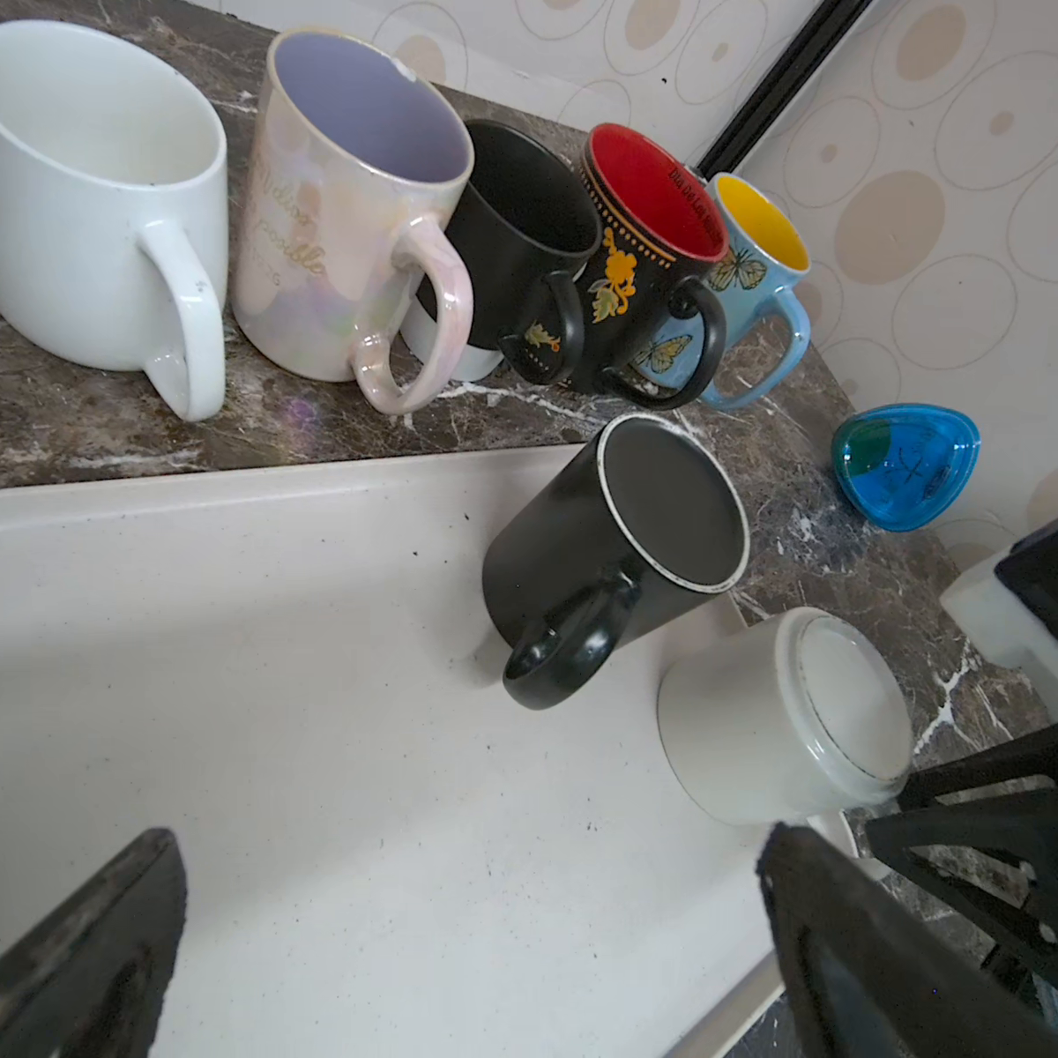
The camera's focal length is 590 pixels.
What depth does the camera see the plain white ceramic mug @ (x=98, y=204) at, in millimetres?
201 mm
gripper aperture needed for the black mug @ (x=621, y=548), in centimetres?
7.0 cm
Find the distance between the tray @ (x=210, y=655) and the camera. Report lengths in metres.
0.226 m
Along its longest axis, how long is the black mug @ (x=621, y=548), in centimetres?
12.3 cm
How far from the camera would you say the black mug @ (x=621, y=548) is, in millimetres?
223 mm
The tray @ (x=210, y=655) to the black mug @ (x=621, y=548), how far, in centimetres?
16.0 cm
